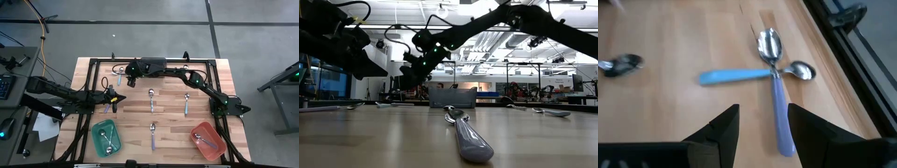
Q1. Give me the side offset to the blue-handled spoon at (733, 76), measured from the fingertips. Answer in centimeters.
A1. 3.0 cm to the left to line up with the blue-handled spoon at (733, 76).

Q2. is the gripper right of the lavender-handled spoon at (779, 112)
A2. no

Q3. Distance from the jaw tips to the lavender-handled spoon at (779, 112) along the approach axis? Answer in centimeters.
A3. Roughly 5.2 cm.

